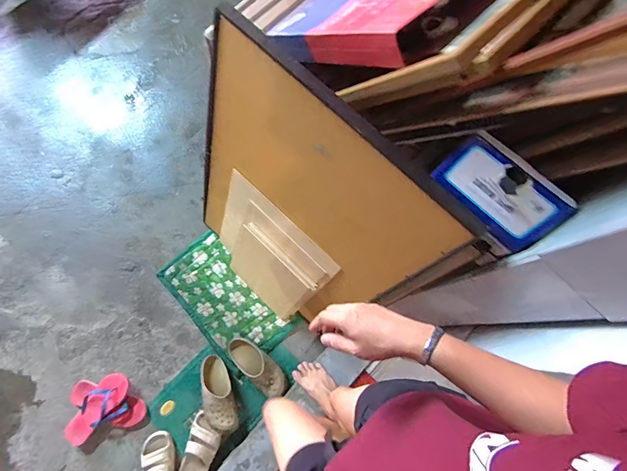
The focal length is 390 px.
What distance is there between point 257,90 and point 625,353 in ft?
2.344

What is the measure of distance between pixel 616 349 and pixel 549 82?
0.356 metres

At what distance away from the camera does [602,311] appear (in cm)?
58.1

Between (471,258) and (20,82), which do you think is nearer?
(471,258)

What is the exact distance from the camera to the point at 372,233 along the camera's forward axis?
0.841m

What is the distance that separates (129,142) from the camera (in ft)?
5.171

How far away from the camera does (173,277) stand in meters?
1.444

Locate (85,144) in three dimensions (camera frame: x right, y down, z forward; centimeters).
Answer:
(-96.2, -38.6, 154.8)

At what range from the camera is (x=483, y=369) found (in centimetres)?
47.0

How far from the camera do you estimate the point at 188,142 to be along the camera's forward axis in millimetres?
1591

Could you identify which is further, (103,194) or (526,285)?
(103,194)

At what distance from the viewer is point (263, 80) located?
0.744 m

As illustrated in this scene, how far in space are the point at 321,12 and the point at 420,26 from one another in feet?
0.843

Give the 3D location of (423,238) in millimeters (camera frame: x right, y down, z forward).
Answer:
(201, 4, 750)

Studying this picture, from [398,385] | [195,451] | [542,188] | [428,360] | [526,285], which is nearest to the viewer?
[428,360]

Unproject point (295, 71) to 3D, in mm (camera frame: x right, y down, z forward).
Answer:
(-34, -292, 690)

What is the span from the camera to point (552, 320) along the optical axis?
0.688m

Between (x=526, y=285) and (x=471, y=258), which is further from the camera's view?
(x=471, y=258)

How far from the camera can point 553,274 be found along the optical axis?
600 mm

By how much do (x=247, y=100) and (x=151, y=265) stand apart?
35.17 inches

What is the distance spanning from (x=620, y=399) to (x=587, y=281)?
24.2cm

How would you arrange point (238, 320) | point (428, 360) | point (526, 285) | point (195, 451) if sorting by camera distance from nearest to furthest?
point (428, 360) → point (526, 285) → point (195, 451) → point (238, 320)

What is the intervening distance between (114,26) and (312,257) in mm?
1539
